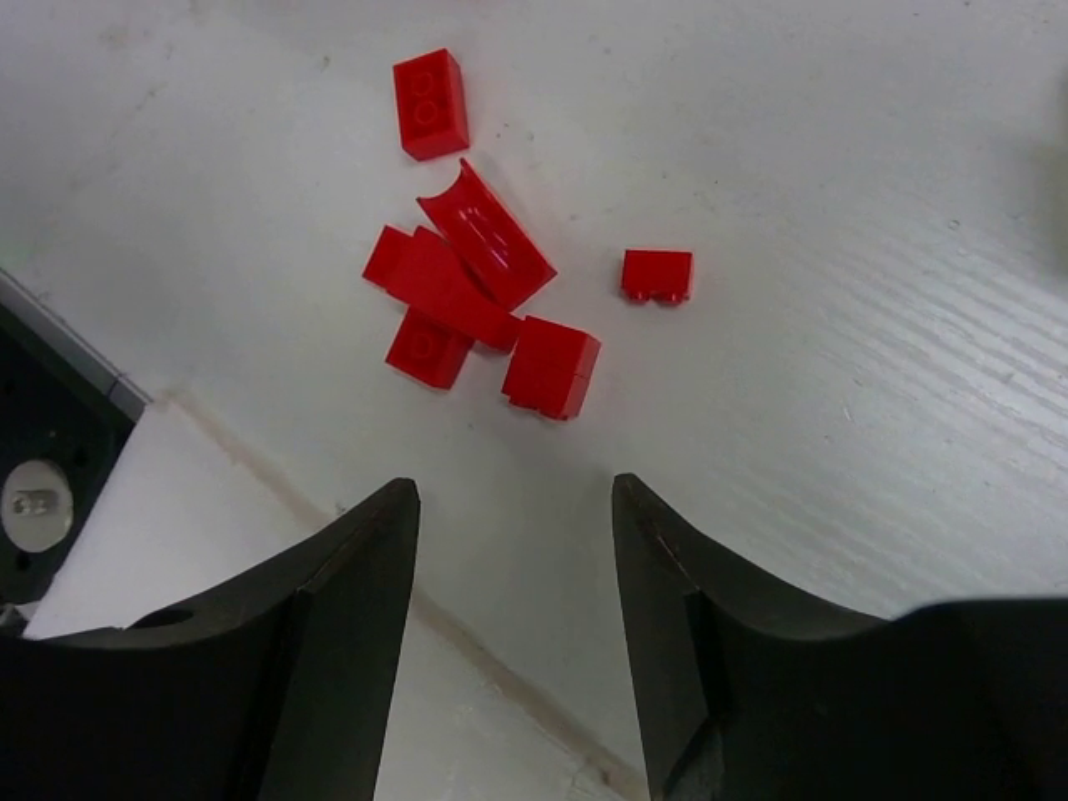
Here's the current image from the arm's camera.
(1) How far is the small red lego at (431, 112) from me, looking through this camera? Use cm.
Solution: approx. 16.9 cm
(2) How long is the small red lego at (431, 112) please? Use cm.
Solution: approx. 2.6 cm
(3) How wide does the hand have to open to take the small red lego at (431, 112)? Use cm.
Solution: approx. 1.7 cm
